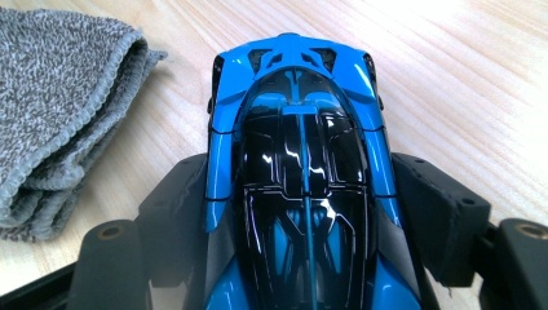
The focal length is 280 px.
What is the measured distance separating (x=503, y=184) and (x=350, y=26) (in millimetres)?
111

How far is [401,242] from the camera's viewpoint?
0.231ft

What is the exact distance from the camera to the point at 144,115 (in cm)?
13.6

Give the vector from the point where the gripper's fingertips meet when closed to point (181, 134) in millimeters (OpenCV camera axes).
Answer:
(-51, -16, 18)

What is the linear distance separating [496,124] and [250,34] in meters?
0.133

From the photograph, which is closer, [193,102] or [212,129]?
[212,129]

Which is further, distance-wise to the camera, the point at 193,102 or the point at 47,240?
the point at 193,102

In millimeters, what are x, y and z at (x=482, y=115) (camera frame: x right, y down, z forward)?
(98, -18, 130)

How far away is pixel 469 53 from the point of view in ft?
0.489

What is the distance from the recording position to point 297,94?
0.088 m

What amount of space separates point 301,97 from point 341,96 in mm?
13

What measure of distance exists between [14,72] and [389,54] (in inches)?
6.98

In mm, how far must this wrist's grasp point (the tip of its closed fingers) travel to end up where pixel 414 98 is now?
73

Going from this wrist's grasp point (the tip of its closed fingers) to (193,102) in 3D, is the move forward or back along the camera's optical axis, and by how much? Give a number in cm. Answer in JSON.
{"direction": "forward", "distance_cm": 2.7}

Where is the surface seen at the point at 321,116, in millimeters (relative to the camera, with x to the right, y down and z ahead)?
(14, -11, 81)

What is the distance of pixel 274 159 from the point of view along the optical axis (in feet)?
0.246

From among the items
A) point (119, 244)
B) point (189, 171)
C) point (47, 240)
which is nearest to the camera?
point (119, 244)

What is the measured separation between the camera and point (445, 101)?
0.135 metres

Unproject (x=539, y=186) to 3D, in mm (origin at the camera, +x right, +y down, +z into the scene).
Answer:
(108, 13, 113)

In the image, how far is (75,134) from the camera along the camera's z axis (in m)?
0.113

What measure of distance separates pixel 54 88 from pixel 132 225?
0.093 metres

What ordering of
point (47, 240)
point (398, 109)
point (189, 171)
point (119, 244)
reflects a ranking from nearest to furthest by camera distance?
point (119, 244) < point (189, 171) < point (47, 240) < point (398, 109)

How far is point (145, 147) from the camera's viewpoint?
0.418 ft

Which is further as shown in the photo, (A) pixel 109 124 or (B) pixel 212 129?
(A) pixel 109 124

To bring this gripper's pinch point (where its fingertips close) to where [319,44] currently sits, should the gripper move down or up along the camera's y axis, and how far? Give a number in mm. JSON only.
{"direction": "up", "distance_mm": 47}

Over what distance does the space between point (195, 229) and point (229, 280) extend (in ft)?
0.056

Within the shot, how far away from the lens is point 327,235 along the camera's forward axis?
0.068 meters
